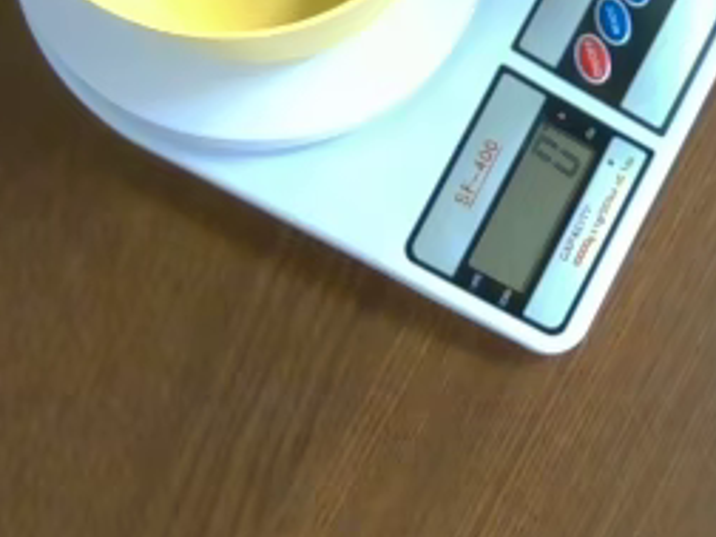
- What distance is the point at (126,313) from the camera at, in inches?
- 12.5 in
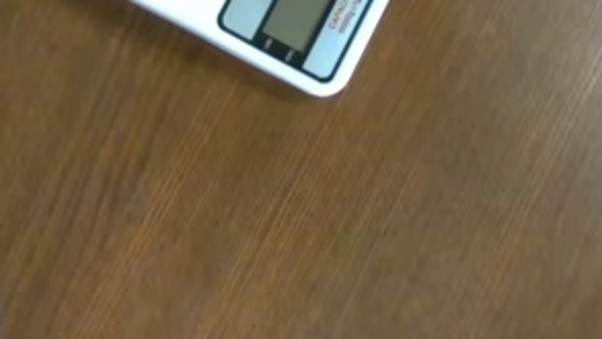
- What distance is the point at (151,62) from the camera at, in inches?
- 11.8 in
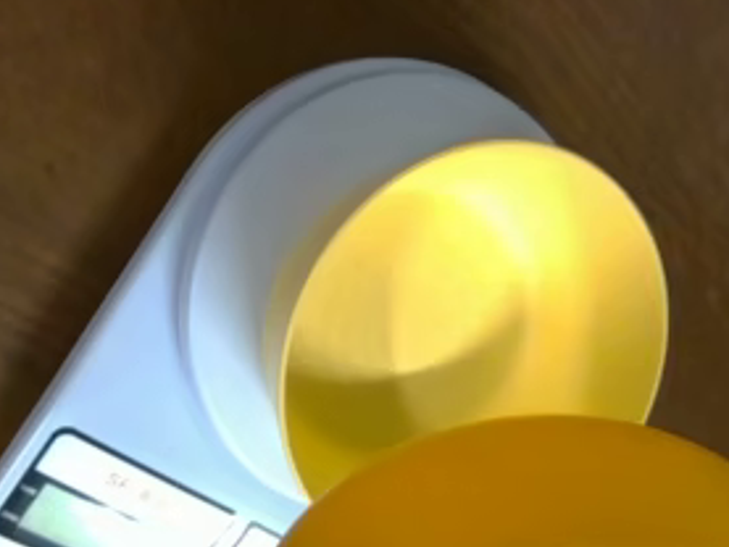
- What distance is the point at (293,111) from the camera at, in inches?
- 9.9 in
